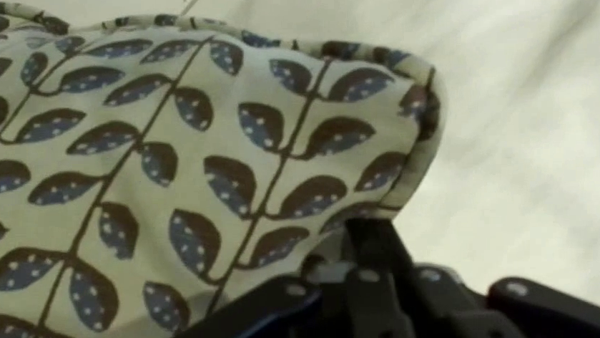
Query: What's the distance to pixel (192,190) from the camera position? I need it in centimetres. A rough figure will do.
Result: 14
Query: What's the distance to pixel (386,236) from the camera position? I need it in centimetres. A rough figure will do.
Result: 15
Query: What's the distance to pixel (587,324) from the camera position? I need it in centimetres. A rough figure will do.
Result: 11
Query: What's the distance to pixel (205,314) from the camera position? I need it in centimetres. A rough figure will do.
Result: 14
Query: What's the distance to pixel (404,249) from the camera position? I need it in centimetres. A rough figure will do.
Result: 14
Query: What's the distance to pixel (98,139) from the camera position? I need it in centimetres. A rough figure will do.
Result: 15
